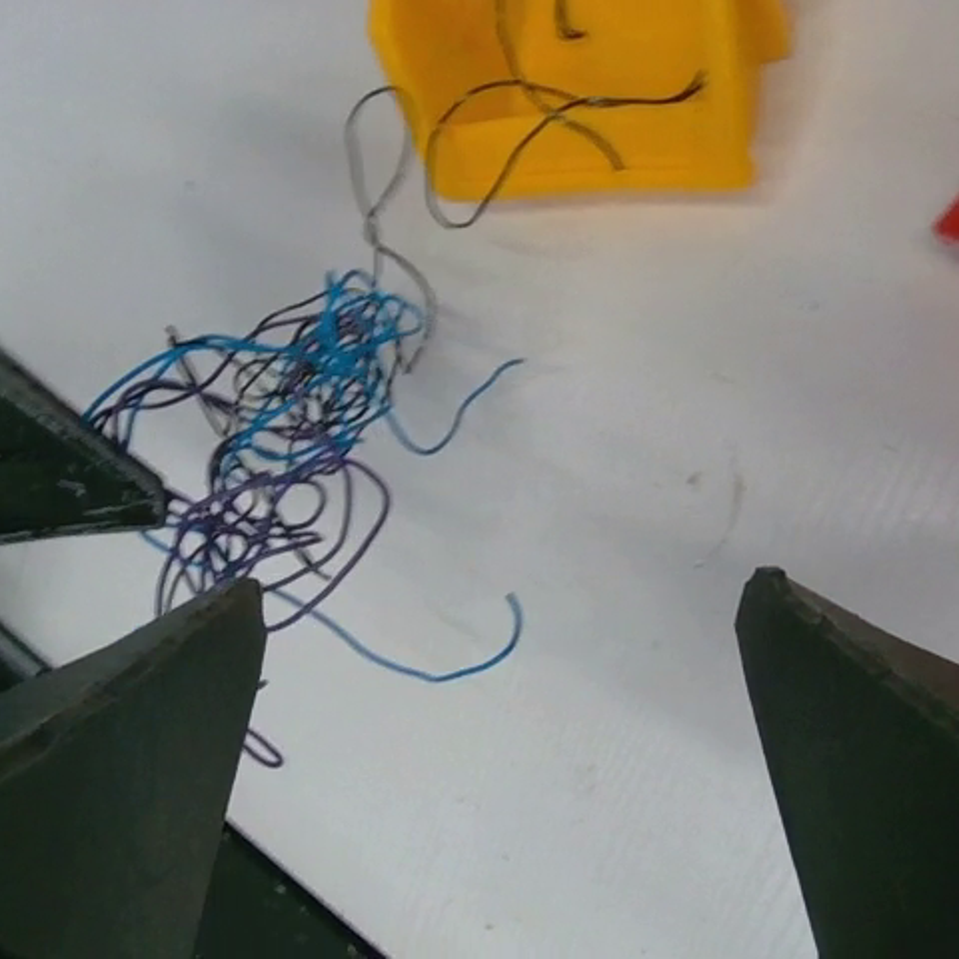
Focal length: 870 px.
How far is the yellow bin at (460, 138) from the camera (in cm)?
29.1
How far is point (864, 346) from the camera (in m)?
0.279
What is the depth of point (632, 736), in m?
0.312
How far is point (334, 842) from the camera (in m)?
0.376
